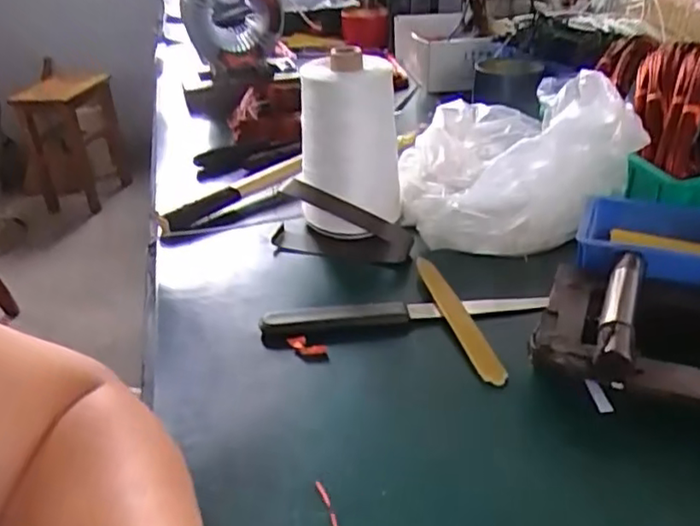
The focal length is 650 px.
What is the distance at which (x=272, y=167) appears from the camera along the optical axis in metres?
0.76

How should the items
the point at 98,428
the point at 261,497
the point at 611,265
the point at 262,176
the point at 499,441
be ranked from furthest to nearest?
the point at 262,176
the point at 611,265
the point at 499,441
the point at 261,497
the point at 98,428

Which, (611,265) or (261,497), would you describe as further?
(611,265)

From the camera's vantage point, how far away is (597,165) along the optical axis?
22.00 inches

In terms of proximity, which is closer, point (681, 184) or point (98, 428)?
point (98, 428)

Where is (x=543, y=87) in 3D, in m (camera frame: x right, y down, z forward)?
(0.221, -0.201, 0.743)

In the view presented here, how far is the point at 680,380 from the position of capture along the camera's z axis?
417mm

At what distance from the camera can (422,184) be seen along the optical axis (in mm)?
701

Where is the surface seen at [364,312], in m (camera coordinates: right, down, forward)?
(0.012, 0.042, 0.549)

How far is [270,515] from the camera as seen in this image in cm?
38.3

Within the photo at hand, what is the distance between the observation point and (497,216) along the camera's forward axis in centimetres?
58.7

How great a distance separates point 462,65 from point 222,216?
56.9 centimetres

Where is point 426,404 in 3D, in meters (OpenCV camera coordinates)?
(0.054, 0.101, 0.462)

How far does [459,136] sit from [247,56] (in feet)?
1.81

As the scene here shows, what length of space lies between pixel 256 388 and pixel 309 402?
0.04m

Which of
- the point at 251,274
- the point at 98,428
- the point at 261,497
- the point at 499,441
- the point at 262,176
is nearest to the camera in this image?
the point at 98,428

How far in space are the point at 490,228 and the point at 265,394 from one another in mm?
257

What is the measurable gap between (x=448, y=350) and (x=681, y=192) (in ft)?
0.89

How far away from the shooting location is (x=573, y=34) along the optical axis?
0.85m

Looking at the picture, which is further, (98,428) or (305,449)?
(305,449)

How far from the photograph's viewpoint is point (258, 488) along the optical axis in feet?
1.31

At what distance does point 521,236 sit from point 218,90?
0.67m

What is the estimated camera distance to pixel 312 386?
48.2cm
